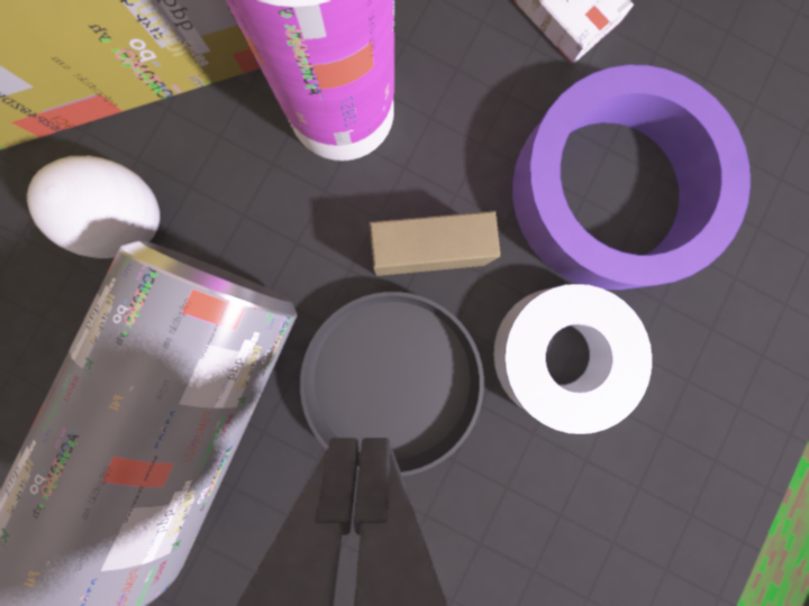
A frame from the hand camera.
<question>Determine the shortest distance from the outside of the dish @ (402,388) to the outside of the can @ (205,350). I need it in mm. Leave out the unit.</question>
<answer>12</answer>
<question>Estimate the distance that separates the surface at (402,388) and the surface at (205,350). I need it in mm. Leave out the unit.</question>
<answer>90</answer>
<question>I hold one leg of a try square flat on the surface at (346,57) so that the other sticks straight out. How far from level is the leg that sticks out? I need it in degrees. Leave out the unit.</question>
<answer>0</answer>
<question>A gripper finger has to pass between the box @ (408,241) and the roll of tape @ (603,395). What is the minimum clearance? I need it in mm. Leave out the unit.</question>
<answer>26</answer>
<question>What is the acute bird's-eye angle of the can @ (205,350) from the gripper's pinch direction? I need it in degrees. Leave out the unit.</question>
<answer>67</answer>
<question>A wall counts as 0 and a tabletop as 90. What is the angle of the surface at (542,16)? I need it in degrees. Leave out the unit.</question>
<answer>0</answer>
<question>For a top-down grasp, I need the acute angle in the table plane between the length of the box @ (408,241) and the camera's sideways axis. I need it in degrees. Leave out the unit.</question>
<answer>6</answer>
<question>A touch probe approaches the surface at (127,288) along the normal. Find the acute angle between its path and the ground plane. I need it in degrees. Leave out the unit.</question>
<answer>73</answer>
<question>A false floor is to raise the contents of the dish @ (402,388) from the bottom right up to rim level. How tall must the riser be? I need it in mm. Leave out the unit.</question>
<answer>10</answer>
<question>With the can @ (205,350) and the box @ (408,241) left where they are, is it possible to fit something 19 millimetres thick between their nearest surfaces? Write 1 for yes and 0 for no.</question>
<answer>1</answer>
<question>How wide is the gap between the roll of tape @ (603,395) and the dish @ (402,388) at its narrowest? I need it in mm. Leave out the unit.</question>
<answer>10</answer>
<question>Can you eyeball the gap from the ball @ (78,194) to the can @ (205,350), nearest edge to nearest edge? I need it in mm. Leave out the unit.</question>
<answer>14</answer>
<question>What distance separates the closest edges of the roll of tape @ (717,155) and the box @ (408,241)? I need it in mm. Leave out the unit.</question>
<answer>20</answer>
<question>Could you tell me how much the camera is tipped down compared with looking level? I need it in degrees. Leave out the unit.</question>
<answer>87</answer>
